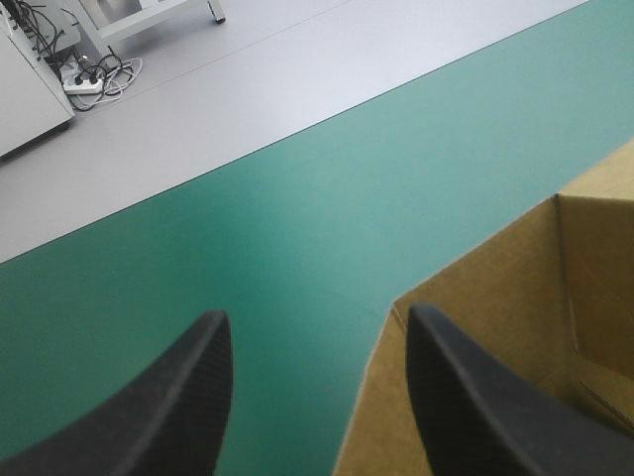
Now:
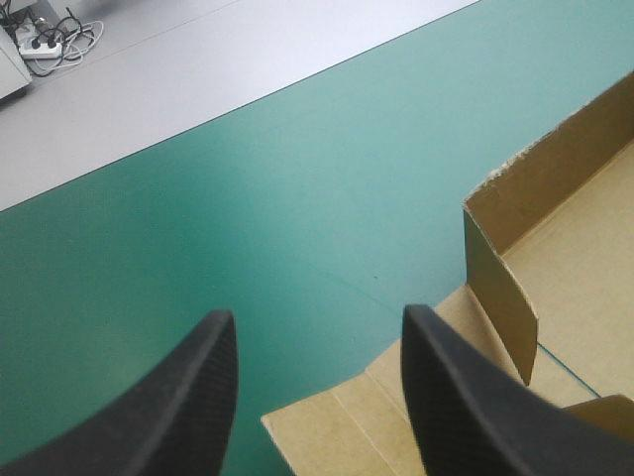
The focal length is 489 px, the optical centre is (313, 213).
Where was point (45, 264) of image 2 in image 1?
[89, 292]
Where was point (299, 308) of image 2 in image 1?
[334, 340]
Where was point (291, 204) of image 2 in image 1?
[325, 236]
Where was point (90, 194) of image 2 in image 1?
[133, 226]
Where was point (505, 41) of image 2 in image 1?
[537, 76]
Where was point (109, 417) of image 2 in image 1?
on the gripper
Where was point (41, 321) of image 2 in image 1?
[84, 349]
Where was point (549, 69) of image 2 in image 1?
[582, 104]
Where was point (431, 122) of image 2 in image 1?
[463, 156]
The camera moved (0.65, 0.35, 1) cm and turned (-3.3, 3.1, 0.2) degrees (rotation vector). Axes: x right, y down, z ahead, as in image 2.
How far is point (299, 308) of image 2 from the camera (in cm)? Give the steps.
Same point in image 1: (334, 340)
Lens distortion: small
Without the rotation = (334, 340) rotated by (3.3, -3.1, -0.2) degrees = (308, 310)
Shift in x = 308 - 299 = 9 px, too small to triangulate
Estimated depth ≈ 38.4 cm
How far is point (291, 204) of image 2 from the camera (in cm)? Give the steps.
Same point in image 1: (325, 236)
Lens distortion: small
Without the rotation = (325, 236) rotated by (3.3, -3.1, -0.2) degrees = (299, 208)
Shift in x = 299 - 291 = 8 px, too small to triangulate
Estimated depth ≈ 44.3 cm
